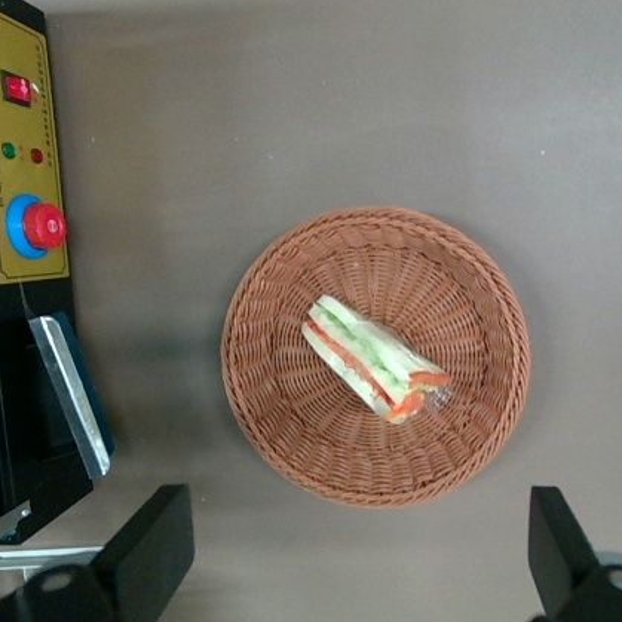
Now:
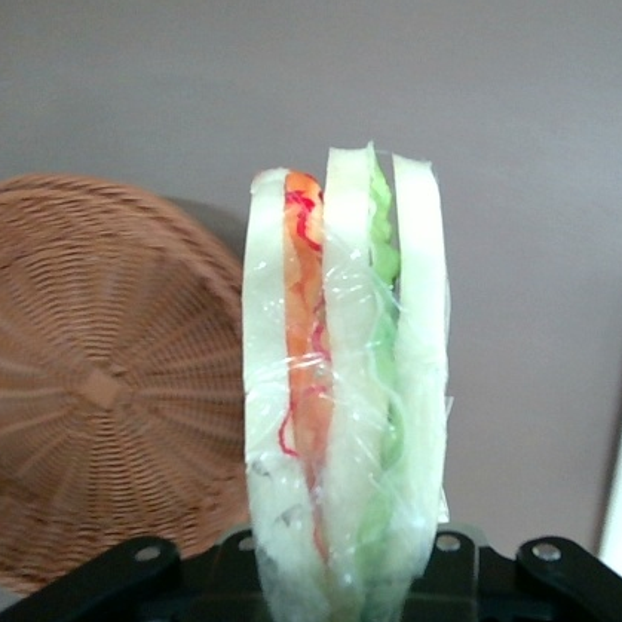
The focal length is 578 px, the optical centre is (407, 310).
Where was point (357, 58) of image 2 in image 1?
[516, 92]
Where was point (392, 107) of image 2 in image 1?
[546, 120]
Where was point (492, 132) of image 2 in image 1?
[617, 124]
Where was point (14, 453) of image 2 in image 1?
[315, 414]
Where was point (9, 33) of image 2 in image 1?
[272, 122]
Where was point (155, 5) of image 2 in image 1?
[370, 83]
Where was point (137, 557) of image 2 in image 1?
on the gripper
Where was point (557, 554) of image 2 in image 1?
on the gripper
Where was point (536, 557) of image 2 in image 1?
on the gripper
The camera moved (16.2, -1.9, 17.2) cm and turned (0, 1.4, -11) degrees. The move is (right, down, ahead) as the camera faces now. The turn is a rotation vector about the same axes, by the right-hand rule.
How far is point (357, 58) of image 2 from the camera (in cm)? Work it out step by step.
Match in image 1: (516, 92)
Lens distortion: small
Corrected for the turn = (516, 92) rotated by (0, -1.4, 11) degrees = (541, 116)
Parallax in x = 541 - 357 = 184 px
Pixels from centre = 541 - 407 = 134 px
Depth = (focal length * move right - pixels from centre * move ahead) / parallax = (578 * 16.2 - 134 * 17.2) / 184 = (9363.6 - 2304.8) / 184 = 7058.8 / 184 = 38.4 cm
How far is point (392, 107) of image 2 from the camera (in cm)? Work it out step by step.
Match in image 1: (546, 120)
Lens distortion: small
Corrected for the turn = (546, 120) rotated by (0, -1.4, 11) degrees = (565, 150)
Parallax in x = 565 - 392 = 173 px
Pixels from centre = 565 - 407 = 158 px
Depth = (focal length * move right - pixels from centre * move ahead) / parallax = (578 * 16.2 - 158 * 17.2) / 173 = (9363.6 - 2717.6) / 173 = 6646 / 173 = 38.4 cm
